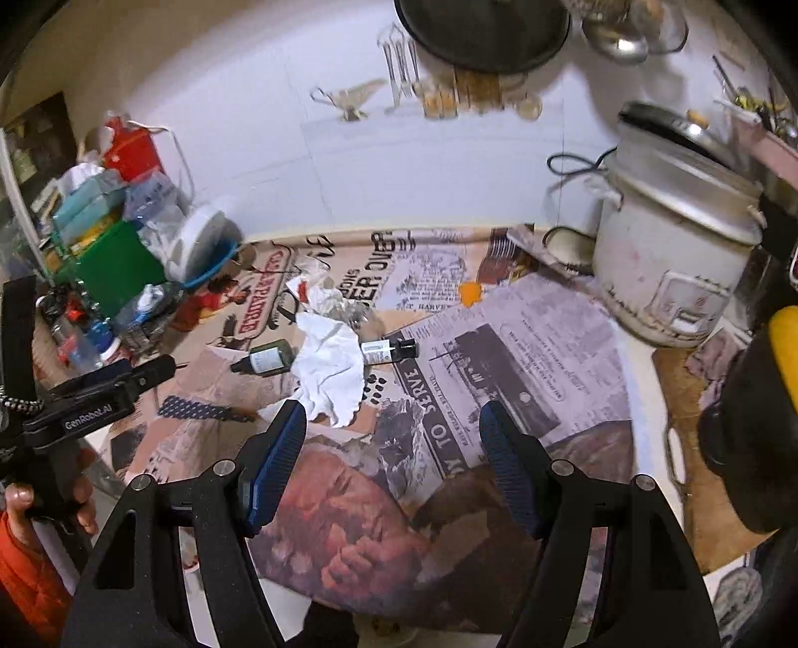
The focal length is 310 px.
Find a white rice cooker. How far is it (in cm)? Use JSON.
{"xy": [641, 264], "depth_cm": 26.4}
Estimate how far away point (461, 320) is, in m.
0.408
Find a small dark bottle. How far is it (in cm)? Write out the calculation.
Pixel: (380, 352)
Endpoints: (363, 353), (417, 347)
Size in the image = sqrt((417 - 363)**2 + (353 - 347)**2) = 54 px
Actual size ~ 6.5 cm
Depth = focal length * actual size / size in the image = 310 * 6.5 / 54 = 37.3 cm
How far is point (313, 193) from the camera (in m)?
0.534
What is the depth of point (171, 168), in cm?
52.1
